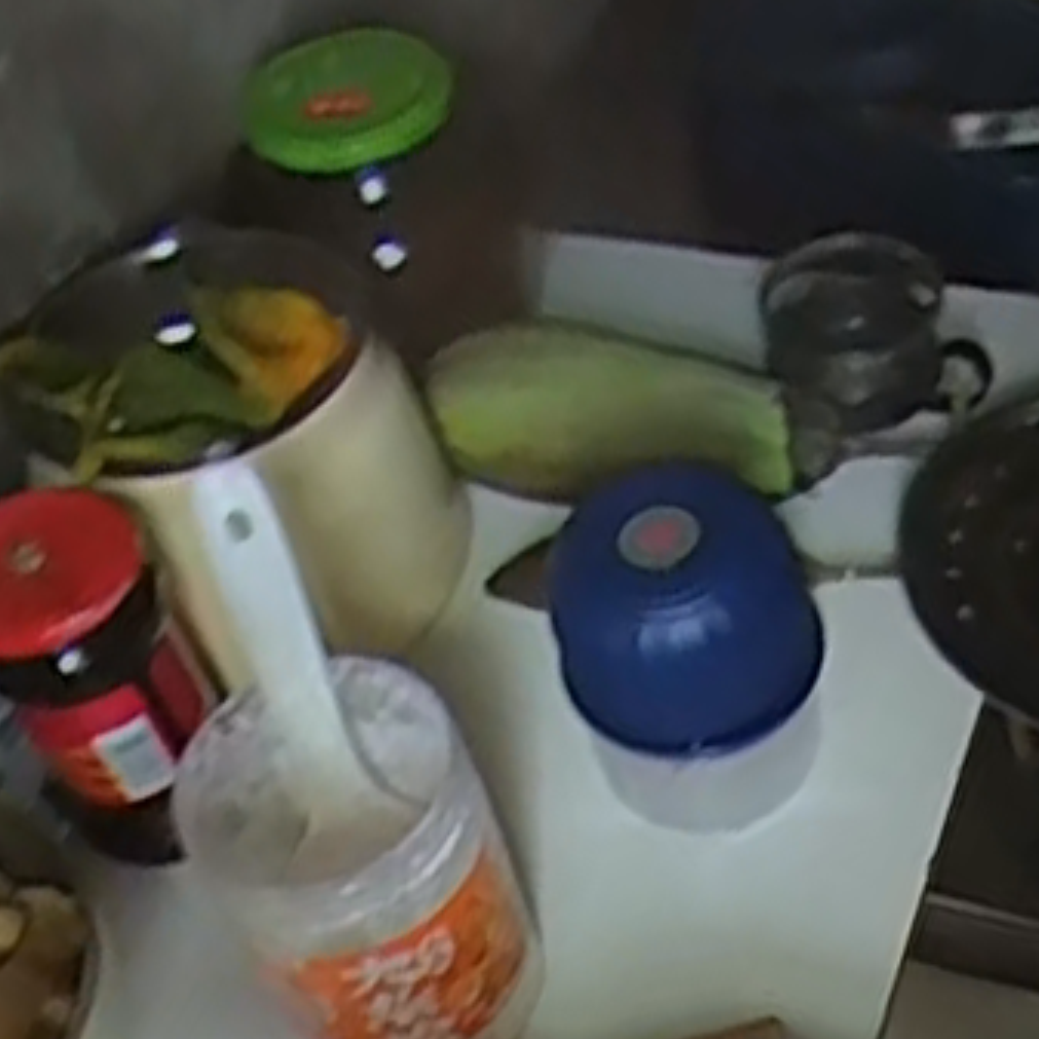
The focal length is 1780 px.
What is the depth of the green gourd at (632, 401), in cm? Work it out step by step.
Endpoints: (429, 410), (785, 410)
Actual span ≈ 13.9 cm
Span in pixels = 785 - 429 = 356 px
Depth = focal length × actual span / span in pixels = 1780 × 13.9 / 356 = 69.5 cm
